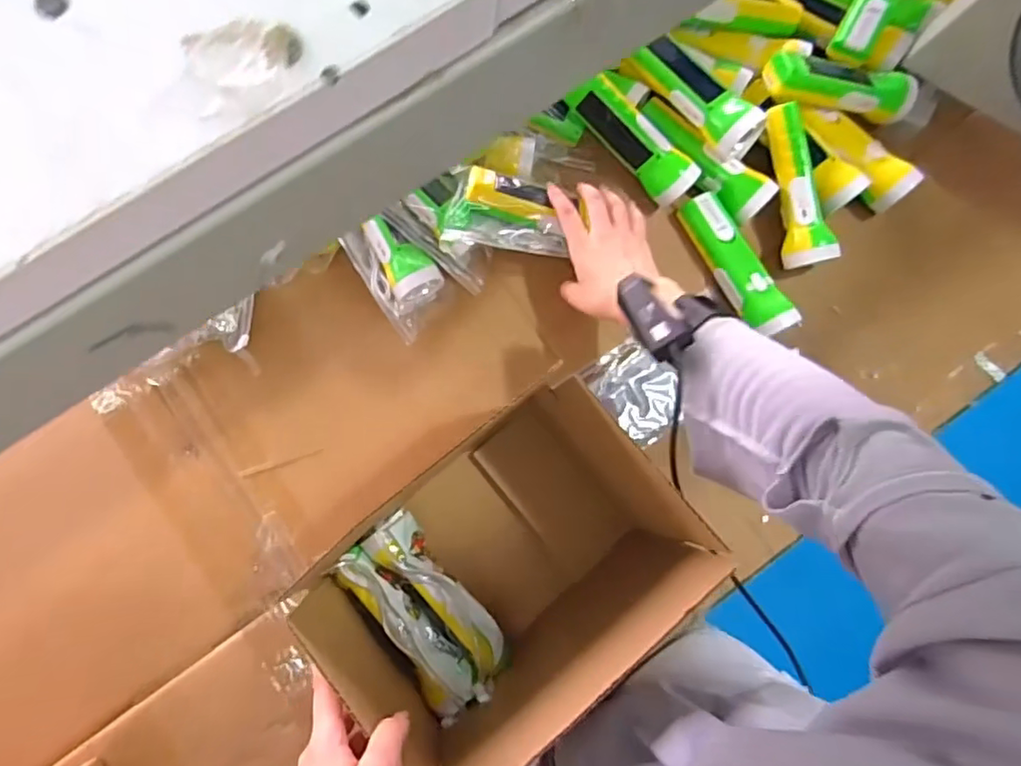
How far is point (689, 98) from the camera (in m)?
0.592
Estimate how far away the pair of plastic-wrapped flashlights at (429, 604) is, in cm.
53.0
